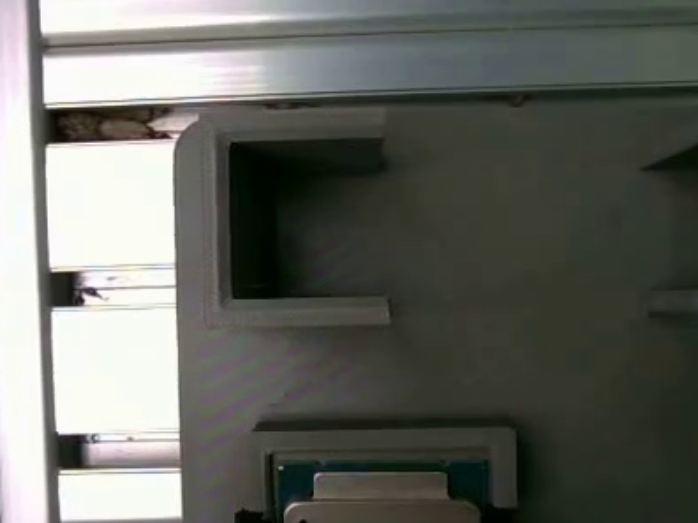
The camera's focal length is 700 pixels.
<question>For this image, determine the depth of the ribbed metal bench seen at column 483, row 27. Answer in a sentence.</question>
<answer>The camera is 17.1cm from the ribbed metal bench seen at column 483, row 27.</answer>
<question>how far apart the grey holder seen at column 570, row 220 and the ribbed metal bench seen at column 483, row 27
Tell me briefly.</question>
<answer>5.1cm or so.</answer>
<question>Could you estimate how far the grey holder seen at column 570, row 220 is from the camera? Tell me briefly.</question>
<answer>Depth: 16.2cm.</answer>
